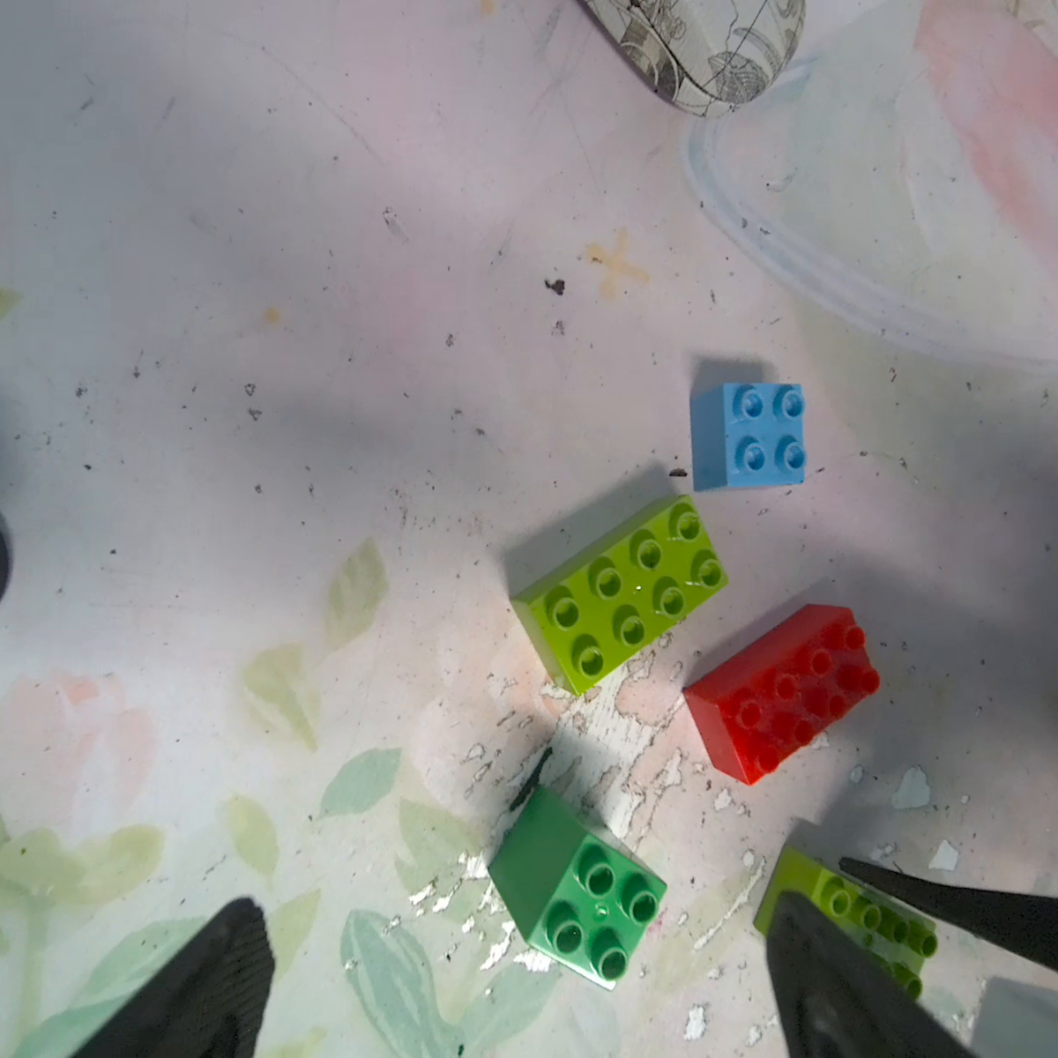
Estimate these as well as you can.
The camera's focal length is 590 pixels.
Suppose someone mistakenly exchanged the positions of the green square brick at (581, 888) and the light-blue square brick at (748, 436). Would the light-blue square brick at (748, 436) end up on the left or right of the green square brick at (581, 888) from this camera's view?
left
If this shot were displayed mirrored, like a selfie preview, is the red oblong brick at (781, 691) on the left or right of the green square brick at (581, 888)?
left
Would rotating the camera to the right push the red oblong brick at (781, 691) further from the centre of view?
no
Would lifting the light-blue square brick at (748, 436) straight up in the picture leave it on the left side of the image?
no
